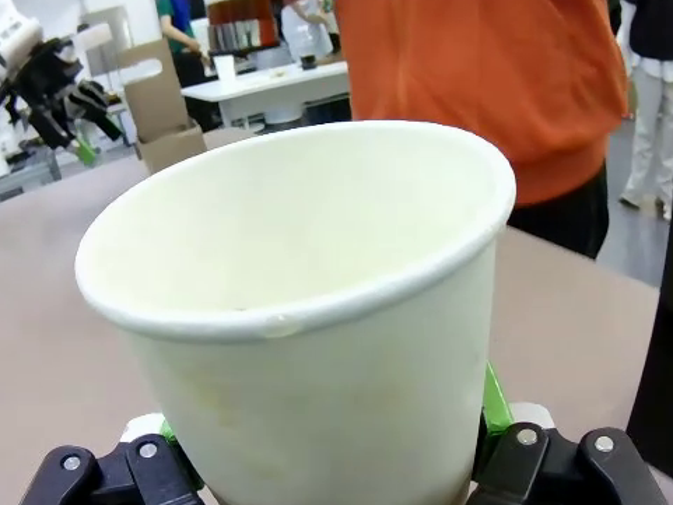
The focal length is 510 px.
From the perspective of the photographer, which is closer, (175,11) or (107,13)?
(175,11)

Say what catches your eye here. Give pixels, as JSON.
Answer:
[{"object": "cup", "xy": [308, 311]}]

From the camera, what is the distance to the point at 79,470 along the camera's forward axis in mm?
87

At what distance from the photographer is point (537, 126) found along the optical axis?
47.8 centimetres

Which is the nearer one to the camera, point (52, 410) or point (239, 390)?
point (239, 390)

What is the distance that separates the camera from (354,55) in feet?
1.95

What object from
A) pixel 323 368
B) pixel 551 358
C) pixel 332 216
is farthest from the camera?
pixel 551 358

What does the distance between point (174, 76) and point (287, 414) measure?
2.422 feet

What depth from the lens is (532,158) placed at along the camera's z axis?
498mm

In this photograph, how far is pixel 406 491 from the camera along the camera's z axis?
8.8 cm

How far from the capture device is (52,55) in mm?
544

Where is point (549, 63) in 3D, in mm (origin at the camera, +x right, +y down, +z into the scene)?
(216, -187, 458)

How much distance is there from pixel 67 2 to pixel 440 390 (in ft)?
21.92

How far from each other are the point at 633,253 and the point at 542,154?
1926 millimetres

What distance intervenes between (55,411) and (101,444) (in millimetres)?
60

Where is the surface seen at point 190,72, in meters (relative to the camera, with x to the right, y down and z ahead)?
(-1.342, -1.678, 4.405)

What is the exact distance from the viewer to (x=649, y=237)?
7.034 feet

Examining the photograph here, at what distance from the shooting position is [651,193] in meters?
2.36
